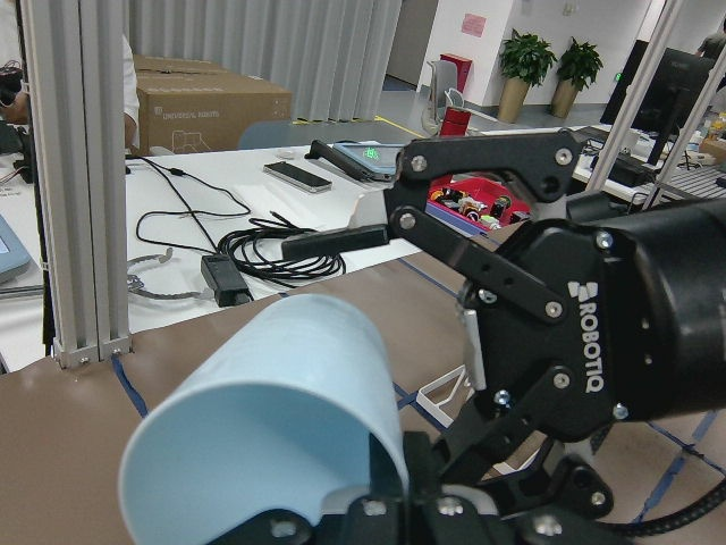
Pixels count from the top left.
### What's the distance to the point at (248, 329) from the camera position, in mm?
172 mm

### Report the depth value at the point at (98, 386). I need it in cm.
50.9 cm

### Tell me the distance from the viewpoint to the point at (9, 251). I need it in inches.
29.0 in

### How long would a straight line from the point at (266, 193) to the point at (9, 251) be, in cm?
53.9 cm

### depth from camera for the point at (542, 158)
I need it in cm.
17.7 cm

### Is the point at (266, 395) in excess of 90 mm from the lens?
yes

